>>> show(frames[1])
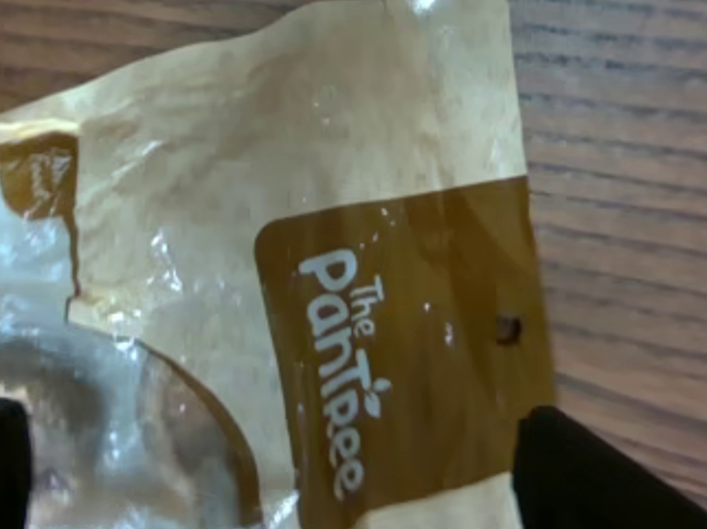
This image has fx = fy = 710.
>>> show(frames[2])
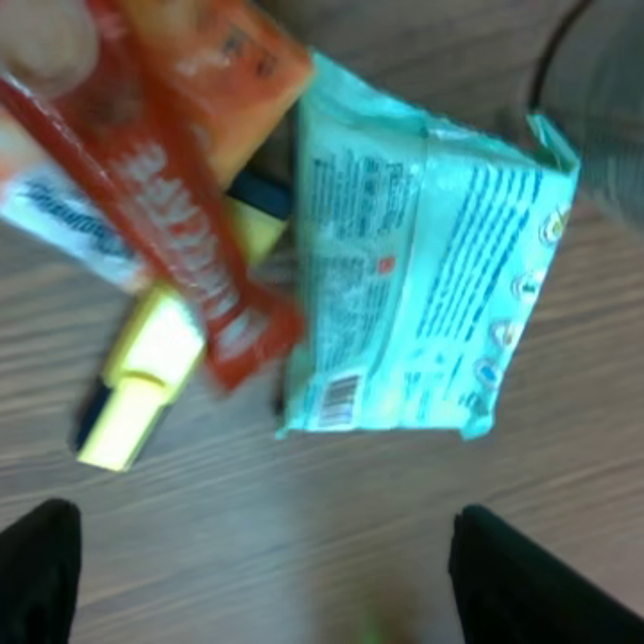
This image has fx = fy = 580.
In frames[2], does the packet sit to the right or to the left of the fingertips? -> Right
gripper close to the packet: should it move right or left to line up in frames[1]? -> Left
